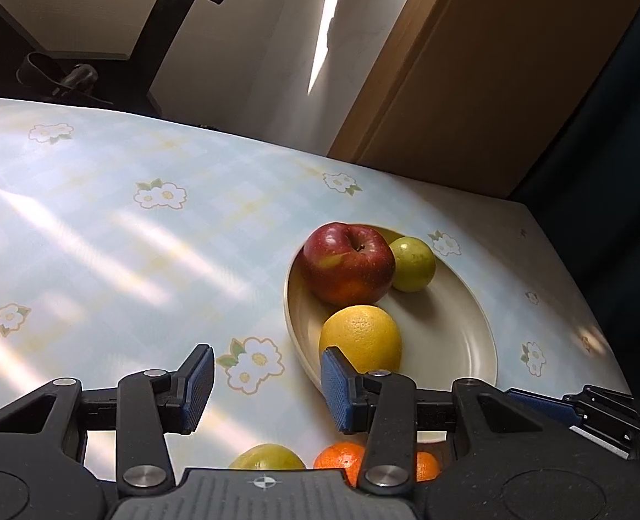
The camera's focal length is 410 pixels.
Q: How far back from the lens is the table seen at column 54, row 243 (millimeters)?
A: 251 millimetres.
Q: For the cream plate seen at column 455, row 342 and the point at column 373, row 15, whose distance to the camera is larger?
A: The point at column 373, row 15.
Q: I'd like the distance from the camera to the large yellow citrus seen at column 360, row 337. (in millimeters)
A: 238 millimetres.
Q: I need to know: is the green-yellow fruit seen at column 268, row 458 nearer the camera than the red apple seen at column 348, row 262 is? Reply YES or NO.
A: YES.
Q: Of the point at column 602, row 271 and the green fruit seen at column 412, row 265, which sits deeper in the scene?
A: The point at column 602, row 271.
Q: I'm checking: the point at column 580, row 362 further than 200 millimetres from the camera? Reply YES or NO.
A: YES.
Q: If I drew a straight line from the green-yellow fruit seen at column 268, row 458 to the large yellow citrus seen at column 360, row 337, how long would it be (millimeters)?
A: 87 millimetres.
